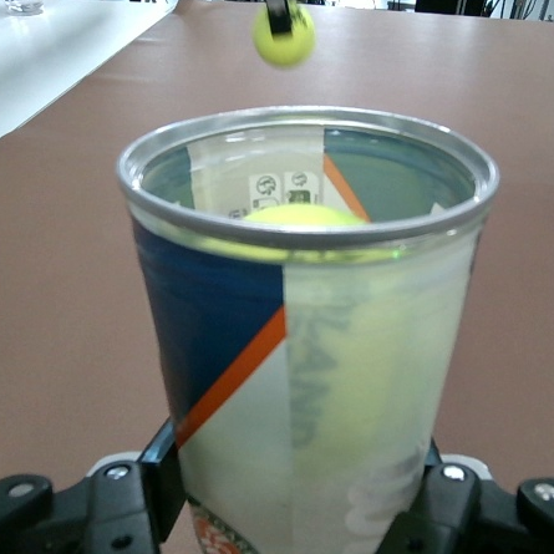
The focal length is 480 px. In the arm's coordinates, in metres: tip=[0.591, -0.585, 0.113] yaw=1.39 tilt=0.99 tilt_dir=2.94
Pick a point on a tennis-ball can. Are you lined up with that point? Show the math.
Tennis-ball can: at (306, 333)
Spot straight below the gripper: below the image
Gap right in the image ~ 0.005 m
Gap up in the image ~ -0.033 m (measured parallel to the ground, though from here the point appears above the landing spot)
Image right, in the arm's axes = (cos(yaw), sin(yaw)) = (cos(1.39), sin(1.39)) = (0.180, 0.984)
Image up, in the arm's axes = (-sin(yaw), cos(yaw)) = (-0.984, 0.180)
Move = gap right * image right + gap up * image up = 0.005 * (0.180, 0.984) + (-0.033) * (-0.984, 0.180) = (0.033, -0.001) m
Goal = tip + move = (0.591, -0.585) + (0.033, -0.001) = (0.624, -0.586) m
Distance to move = sqrt(0.033**2 + (-0.001)**2) = 0.033 m
Lined up (within 0.02 m)? 0.033 >= 0.02, so no
